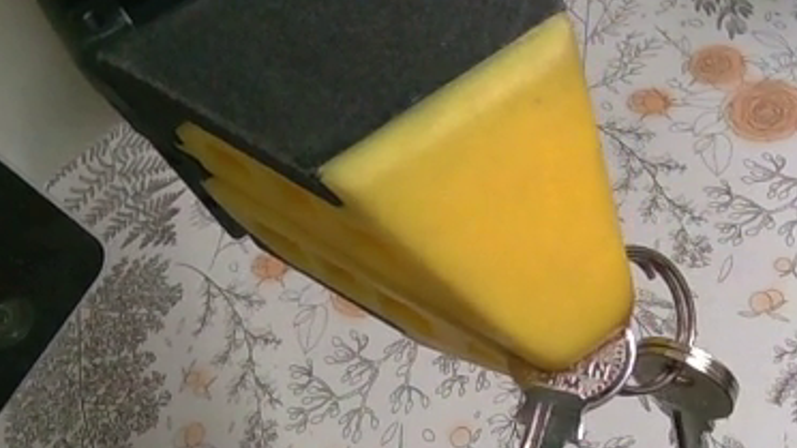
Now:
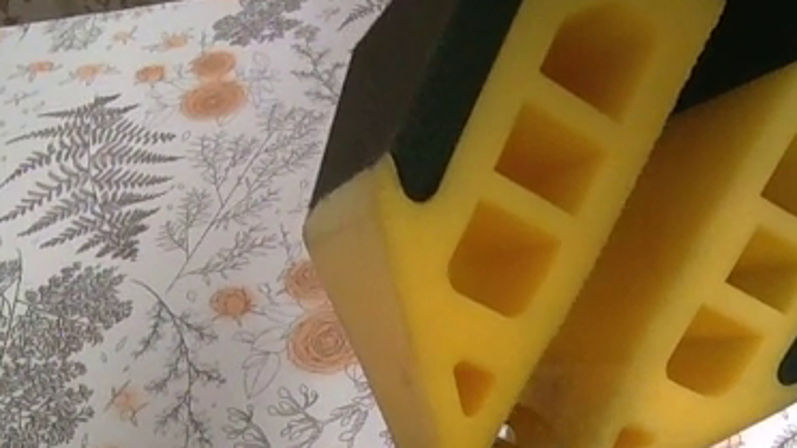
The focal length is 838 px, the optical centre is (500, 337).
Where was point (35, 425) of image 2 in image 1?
[123, 417]
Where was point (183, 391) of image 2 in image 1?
[245, 359]
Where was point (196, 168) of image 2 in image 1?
hidden
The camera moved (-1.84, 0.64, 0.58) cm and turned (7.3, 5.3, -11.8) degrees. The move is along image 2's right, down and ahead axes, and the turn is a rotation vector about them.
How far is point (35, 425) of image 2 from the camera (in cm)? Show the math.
Match in image 1: (123, 417)
Lens distortion: small
With the camera's turn undone = (123, 417) rotated by (-7.3, -5.3, 11.8) degrees = (-1, 440)
Shift in x = -1 − 35 = -36 px
Pixels from centre = -1 − 500 = -501 px
Depth = (focal length × move right − pixels from centre × move ahead) ÷ shift = (838 × (-1.84) − (-501) × 0.58) ÷ (-36) = (-1541.92 − (-290.58)) ÷ (-36) = -1251.34 ÷ (-36) = 34.8 cm
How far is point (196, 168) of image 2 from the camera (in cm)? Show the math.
Match in image 1: hidden, so can't triangulate
Depth ≈ 46.5 cm
